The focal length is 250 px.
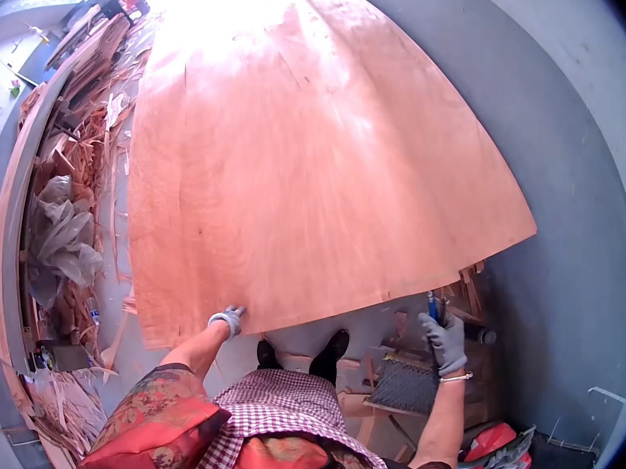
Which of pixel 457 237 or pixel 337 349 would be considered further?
pixel 337 349

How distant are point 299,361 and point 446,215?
0.917 metres

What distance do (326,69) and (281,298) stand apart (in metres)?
0.708

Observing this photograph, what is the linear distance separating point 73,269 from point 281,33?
83.04 inches

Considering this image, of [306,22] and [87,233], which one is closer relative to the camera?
[306,22]

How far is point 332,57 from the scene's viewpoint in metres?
0.624

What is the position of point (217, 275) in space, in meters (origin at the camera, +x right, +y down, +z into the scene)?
(-0.281, 0.121, 0.694)

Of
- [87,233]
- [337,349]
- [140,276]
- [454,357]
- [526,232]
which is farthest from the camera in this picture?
[87,233]

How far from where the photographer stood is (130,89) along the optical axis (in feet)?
6.005

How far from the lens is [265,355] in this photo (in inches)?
43.26

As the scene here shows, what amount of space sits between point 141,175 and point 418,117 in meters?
1.018

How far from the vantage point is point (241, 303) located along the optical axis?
0.680 meters

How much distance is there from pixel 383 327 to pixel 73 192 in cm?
232.5

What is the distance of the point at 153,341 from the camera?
2.132 feet

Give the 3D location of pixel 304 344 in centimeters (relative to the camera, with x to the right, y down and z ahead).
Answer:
(-3.4, 52.6, 111.7)

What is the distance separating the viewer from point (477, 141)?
0.686m

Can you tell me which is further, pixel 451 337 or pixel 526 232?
pixel 526 232

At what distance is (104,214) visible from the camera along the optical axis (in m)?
1.446

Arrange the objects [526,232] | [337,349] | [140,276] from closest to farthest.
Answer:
1. [526,232]
2. [140,276]
3. [337,349]

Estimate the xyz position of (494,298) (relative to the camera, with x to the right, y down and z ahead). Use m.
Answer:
(0.844, 0.292, 0.907)

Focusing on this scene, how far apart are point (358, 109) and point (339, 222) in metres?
0.302

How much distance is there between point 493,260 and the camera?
859 mm

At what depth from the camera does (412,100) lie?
729 mm
